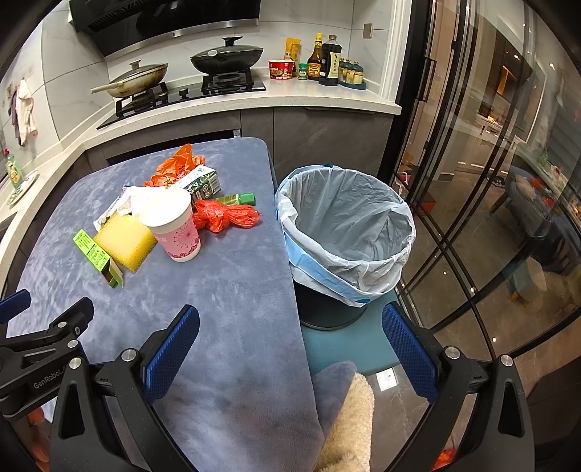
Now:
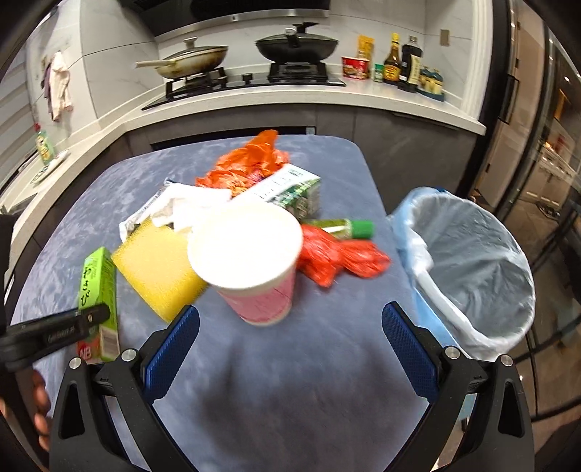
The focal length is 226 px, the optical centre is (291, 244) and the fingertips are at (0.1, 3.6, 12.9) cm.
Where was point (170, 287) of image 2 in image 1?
[133, 250]
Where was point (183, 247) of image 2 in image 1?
[139, 225]
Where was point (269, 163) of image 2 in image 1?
[189, 166]
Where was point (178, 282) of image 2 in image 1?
[138, 245]
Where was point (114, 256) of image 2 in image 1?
[94, 239]
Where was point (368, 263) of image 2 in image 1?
[245, 217]
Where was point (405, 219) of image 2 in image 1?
[282, 188]
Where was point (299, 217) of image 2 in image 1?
[205, 197]
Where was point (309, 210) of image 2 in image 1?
[212, 191]
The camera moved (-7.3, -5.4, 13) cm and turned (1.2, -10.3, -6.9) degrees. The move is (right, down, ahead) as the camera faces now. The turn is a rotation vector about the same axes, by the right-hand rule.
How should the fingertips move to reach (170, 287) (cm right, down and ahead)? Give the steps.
Match in image 1: (133, 250)
Lens distortion: too large to triangulate
Depth by eye ≈ 17.7 cm
Right of the camera ≈ -10.7 cm
Down from the camera ≈ 3.8 cm
From the fingertips = (right, down, depth) - fingertips = (-10.7, 3.8, 17.7) - (0.1, 3.6, 12.9) = (-10.8, 0.2, 4.8) cm
Between the fingers? no
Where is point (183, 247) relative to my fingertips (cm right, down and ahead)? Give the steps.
Match in image 1: (139, 225)
Lens distortion: too large to triangulate
Depth by eye ≈ 20.4 cm
Right of the camera ≈ -10.6 cm
Down from the camera ≈ 0.3 cm
From the fingertips = (right, down, depth) - fingertips = (-10.6, 0.3, 20.4) - (0.1, 3.6, 12.9) = (-10.7, -3.3, 7.5) cm
Between the fingers? no
